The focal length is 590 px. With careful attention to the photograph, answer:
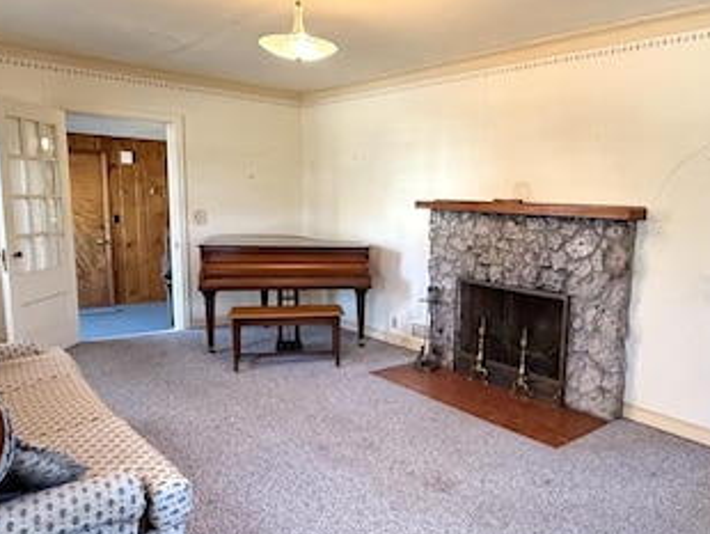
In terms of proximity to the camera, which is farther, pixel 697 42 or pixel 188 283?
pixel 188 283

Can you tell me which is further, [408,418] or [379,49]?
[379,49]

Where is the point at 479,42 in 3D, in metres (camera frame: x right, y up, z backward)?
(0.88, 1.51, -3.96)

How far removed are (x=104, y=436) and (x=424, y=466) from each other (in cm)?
144

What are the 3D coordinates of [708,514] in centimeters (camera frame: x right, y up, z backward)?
(156, -110, -231)

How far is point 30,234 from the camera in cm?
508

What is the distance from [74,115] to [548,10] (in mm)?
4286

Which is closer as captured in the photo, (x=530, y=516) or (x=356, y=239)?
(x=530, y=516)

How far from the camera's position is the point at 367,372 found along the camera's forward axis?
458 cm

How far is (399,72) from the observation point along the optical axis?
5.04 meters

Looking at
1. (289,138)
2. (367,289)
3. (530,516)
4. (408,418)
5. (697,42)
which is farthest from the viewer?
(289,138)

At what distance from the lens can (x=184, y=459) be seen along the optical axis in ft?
10.5

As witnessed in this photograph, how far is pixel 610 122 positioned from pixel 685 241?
877mm

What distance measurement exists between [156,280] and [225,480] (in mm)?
5526

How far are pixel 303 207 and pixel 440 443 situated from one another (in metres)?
3.91

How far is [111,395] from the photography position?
13.8 feet

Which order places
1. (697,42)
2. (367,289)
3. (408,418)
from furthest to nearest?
1. (367,289)
2. (408,418)
3. (697,42)

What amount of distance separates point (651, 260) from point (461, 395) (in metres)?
1.56

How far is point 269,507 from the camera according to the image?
8.78 feet

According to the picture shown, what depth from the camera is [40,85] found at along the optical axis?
534 centimetres

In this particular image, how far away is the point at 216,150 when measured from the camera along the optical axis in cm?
611

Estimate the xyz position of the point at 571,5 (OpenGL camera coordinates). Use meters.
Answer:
(1.19, 1.41, -3.08)

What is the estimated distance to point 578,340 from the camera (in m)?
3.60
